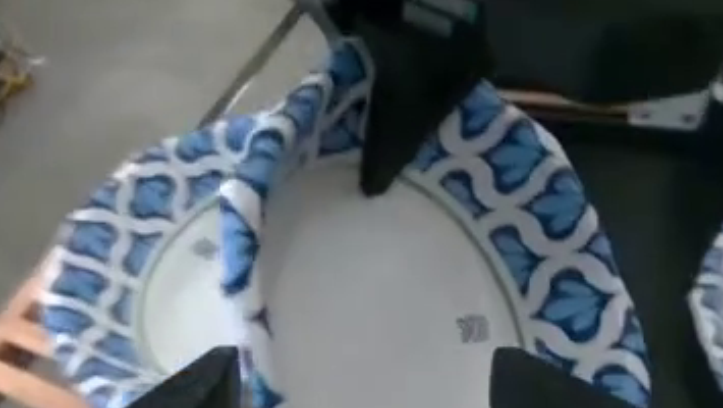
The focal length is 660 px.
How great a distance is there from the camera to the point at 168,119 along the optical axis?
7.216 ft

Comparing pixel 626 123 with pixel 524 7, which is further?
pixel 626 123

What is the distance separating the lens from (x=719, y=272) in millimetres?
444

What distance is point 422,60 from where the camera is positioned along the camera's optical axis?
0.703ft

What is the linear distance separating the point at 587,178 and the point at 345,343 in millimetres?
392

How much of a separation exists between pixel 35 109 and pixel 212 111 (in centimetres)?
79.5

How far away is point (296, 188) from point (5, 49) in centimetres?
299.3

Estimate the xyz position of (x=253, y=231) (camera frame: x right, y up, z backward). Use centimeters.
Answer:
(-2.9, -0.8, -17.7)

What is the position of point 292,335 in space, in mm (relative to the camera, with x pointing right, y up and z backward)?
(-23, -44, -217)

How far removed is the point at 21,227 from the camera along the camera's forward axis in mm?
1989

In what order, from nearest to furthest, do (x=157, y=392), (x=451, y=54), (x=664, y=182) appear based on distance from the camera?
(x=157, y=392)
(x=451, y=54)
(x=664, y=182)

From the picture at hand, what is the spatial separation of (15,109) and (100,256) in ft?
8.138

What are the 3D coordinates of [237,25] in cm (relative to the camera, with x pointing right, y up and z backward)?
(-47.0, 66.2, -249.6)

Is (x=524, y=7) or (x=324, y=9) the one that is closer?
(x=524, y=7)

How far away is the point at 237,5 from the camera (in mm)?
2602

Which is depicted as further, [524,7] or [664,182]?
[664,182]

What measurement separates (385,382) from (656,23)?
0.143 meters

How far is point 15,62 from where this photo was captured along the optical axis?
2.690m

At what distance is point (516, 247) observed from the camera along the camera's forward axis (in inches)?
10.81

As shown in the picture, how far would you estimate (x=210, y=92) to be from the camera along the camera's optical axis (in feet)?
7.358

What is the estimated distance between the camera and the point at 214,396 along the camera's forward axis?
0.271ft

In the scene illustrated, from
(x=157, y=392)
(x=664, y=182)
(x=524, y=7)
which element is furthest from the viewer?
(x=664, y=182)

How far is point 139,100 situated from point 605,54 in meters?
2.330
